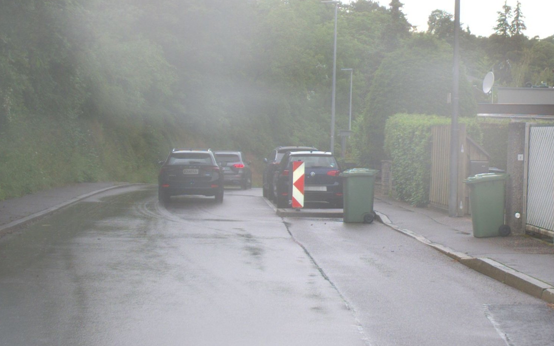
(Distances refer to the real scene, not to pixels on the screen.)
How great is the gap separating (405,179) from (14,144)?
1088 centimetres

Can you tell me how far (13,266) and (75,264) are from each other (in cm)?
85

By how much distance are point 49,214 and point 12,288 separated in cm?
1272

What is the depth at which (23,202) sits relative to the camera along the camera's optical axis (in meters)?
29.5

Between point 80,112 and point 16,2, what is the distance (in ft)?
85.0

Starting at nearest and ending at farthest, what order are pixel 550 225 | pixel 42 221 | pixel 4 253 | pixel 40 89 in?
pixel 4 253 → pixel 550 225 → pixel 42 221 → pixel 40 89

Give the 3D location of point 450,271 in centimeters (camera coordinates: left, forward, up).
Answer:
(-220, 1631, -123)

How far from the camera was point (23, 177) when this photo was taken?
33269 millimetres

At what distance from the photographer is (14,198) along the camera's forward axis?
31295 mm

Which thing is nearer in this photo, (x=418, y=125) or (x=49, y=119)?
(x=418, y=125)

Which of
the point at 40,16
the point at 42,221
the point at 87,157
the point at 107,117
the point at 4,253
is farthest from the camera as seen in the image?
the point at 107,117

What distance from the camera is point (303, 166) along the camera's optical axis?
27753 mm

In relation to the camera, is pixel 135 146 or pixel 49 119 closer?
pixel 49 119

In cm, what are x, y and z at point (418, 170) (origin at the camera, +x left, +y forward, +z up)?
(-344, 3132, 5)

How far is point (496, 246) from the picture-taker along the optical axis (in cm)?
1949

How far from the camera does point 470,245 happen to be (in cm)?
1952

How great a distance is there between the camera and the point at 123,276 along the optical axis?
15.2 m

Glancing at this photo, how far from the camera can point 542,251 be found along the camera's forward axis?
18.6m

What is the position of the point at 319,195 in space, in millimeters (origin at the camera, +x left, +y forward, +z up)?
(-933, 28030, -488)

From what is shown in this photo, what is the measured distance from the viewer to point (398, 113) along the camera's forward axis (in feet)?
124

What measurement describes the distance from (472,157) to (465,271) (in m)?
10.1

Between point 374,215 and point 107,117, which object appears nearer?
point 374,215

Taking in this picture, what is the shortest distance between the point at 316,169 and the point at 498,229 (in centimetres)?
696
